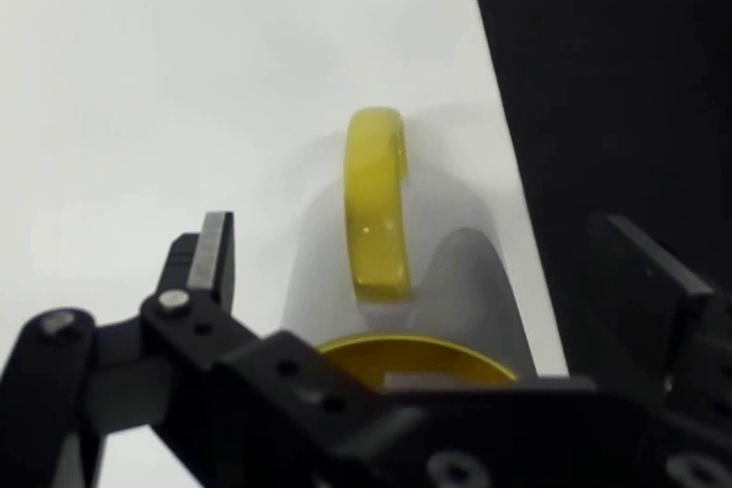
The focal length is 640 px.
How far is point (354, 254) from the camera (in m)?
0.167
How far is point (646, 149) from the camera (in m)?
0.229
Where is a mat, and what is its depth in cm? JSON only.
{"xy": [625, 9], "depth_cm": 20.8}
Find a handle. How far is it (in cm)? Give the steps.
Location: (375, 204)
Edge pixels: (344, 207), (402, 204)
Span in pixels = √((402 - 344)² + (207 - 204)²) = 58 px
Real span ≈ 1.5 cm
Distance from the camera = focal length · real span / span in pixels = 640 · 1.5 / 58 = 16.6 cm
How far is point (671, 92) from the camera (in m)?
0.218
